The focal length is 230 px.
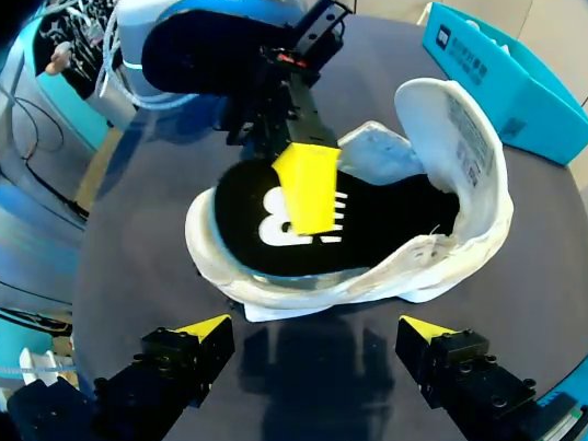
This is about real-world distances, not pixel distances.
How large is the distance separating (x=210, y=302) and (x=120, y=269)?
0.469 feet

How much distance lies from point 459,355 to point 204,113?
396mm

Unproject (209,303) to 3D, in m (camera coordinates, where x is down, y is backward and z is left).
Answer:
(0.079, -0.202, 0.083)

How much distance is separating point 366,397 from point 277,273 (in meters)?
0.15

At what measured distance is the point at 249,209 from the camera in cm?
11.4

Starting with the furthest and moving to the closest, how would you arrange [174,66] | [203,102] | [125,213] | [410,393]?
1. [203,102]
2. [125,213]
3. [410,393]
4. [174,66]

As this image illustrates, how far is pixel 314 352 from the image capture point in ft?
0.58

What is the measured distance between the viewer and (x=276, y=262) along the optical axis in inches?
4.48

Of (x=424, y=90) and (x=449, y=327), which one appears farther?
(x=449, y=327)

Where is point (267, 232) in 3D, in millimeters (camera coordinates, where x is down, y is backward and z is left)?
(6, -115, 13)

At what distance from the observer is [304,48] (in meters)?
0.10

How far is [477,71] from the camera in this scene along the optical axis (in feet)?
0.75

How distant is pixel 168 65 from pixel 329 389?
0.27 metres

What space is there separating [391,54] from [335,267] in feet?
1.59

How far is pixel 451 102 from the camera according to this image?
68mm

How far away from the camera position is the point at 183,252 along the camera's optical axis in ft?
0.74

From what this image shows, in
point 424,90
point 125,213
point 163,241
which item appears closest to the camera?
point 424,90

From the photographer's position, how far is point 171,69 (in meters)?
0.10

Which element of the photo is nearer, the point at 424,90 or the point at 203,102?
the point at 424,90

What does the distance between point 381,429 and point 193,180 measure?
0.34m

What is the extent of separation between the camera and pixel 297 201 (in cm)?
10.0

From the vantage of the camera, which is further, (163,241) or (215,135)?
(215,135)

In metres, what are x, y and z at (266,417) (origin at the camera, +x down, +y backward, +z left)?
(0.178, -0.153, 0.031)
